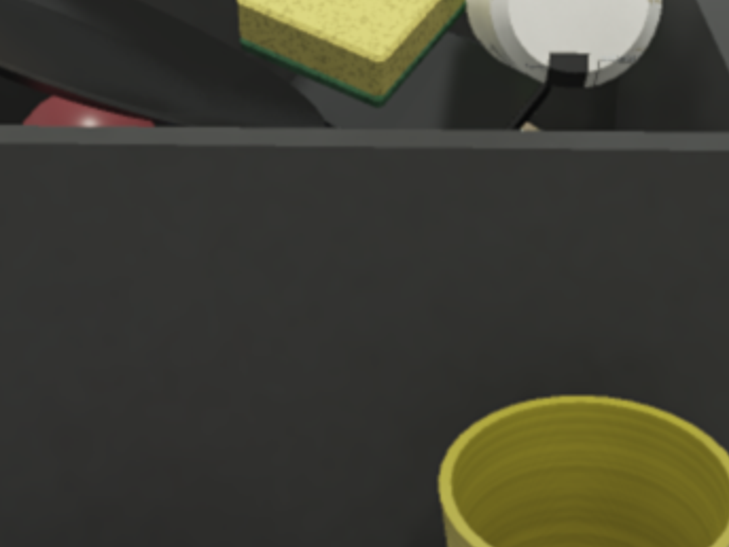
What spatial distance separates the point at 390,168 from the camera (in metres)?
0.367

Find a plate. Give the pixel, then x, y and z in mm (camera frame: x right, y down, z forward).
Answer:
[26,15], at (-163, -124, 628)

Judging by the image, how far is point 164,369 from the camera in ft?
1.341

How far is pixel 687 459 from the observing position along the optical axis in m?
0.344

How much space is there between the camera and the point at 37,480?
43.6 centimetres

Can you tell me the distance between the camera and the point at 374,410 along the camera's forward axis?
41.0 cm

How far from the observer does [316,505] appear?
432mm

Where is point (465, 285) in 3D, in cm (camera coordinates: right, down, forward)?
(3.1, 0.4, 38.4)

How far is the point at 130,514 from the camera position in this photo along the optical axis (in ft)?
1.444

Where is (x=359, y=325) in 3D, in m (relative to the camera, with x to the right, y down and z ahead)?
(-0.002, 0.017, 0.394)

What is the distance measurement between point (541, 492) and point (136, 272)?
0.142m

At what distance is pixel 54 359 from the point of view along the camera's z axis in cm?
41.0
